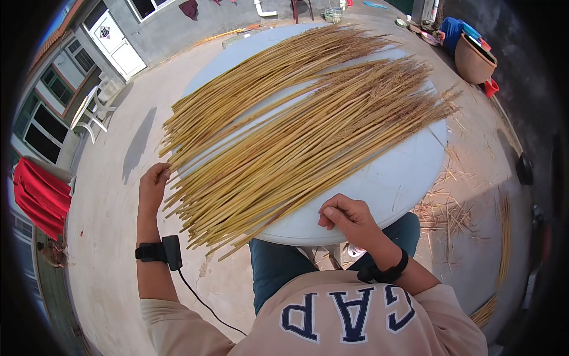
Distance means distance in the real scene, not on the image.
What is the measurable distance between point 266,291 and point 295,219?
0.885ft

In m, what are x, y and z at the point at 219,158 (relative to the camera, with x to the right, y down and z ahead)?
(-0.154, -0.041, 0.401)

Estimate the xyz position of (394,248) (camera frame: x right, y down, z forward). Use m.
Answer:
(0.193, 0.129, 0.263)

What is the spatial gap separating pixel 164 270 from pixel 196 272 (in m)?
0.897

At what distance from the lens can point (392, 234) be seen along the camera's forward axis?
47.9 cm

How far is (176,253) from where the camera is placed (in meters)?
0.283

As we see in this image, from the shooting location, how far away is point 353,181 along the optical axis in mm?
346

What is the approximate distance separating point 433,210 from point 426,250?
267 millimetres

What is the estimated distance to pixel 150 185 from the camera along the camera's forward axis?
287 millimetres

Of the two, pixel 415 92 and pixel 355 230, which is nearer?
pixel 355 230

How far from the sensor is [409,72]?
15.49 inches

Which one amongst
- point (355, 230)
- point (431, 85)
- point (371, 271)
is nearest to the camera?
point (355, 230)

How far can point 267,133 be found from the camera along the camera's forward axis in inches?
15.76

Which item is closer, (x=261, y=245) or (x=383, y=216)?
(x=383, y=216)

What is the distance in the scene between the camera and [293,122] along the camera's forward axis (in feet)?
1.291

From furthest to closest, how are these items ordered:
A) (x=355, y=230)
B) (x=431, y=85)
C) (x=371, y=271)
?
(x=431, y=85) > (x=371, y=271) > (x=355, y=230)

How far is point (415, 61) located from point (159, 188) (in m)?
0.858

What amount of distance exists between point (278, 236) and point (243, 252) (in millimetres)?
776

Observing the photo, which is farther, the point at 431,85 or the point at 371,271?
the point at 431,85

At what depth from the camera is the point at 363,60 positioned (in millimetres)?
450

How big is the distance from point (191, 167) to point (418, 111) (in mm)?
598

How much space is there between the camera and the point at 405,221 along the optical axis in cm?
49.3

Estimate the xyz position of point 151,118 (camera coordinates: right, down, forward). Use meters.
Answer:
(-1.505, -0.641, 1.564)
